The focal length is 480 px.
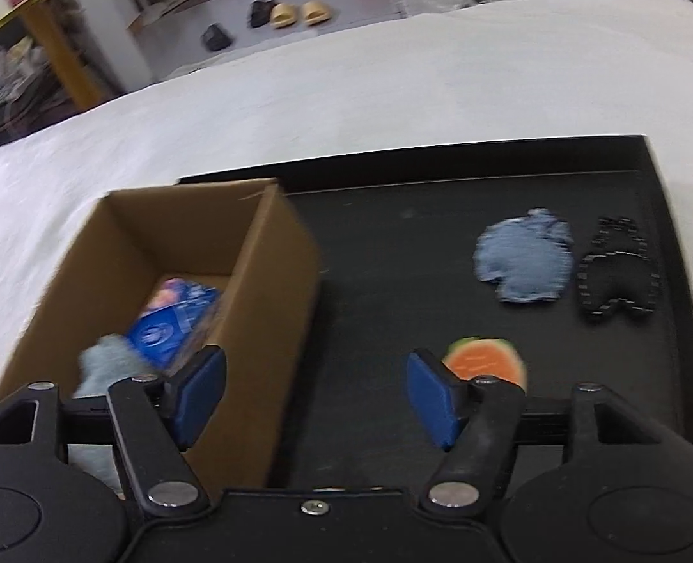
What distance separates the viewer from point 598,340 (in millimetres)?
262

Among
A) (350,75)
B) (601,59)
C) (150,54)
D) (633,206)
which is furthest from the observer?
(150,54)

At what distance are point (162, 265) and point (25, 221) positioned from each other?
1.266ft

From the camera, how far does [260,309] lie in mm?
255

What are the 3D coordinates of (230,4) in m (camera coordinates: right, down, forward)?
(-0.642, -1.554, 2.307)

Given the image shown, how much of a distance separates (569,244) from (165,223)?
28.8cm

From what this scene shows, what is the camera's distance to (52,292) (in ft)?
0.920

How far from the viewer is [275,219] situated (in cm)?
27.4

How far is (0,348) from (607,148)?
24.30 inches

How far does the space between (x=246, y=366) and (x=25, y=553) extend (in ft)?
0.658

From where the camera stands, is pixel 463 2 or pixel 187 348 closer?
pixel 187 348

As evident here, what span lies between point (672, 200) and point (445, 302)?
20.0cm

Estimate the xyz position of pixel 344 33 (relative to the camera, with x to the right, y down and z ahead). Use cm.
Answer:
(0.1, -35.5, 62.1)

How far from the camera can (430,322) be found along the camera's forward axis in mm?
306

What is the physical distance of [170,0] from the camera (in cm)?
274.0

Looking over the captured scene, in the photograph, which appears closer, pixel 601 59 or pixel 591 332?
pixel 591 332

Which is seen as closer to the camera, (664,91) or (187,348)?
(187,348)

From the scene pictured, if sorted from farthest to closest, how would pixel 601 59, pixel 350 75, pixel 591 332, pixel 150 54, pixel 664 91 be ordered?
pixel 150 54 > pixel 350 75 > pixel 601 59 > pixel 664 91 > pixel 591 332

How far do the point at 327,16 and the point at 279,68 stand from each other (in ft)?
4.575

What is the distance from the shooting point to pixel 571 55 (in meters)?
0.445

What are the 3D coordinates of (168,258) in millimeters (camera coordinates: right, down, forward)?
(-144, -18, 368)

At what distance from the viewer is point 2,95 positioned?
1.230m

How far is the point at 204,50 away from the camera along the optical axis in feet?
6.370
